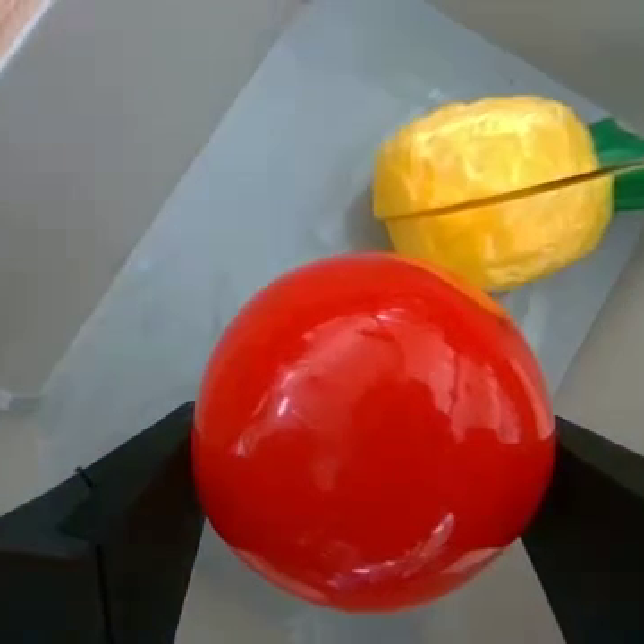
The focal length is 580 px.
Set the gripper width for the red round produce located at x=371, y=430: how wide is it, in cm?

~5.1 centimeters

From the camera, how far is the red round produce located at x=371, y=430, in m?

~0.075 meters

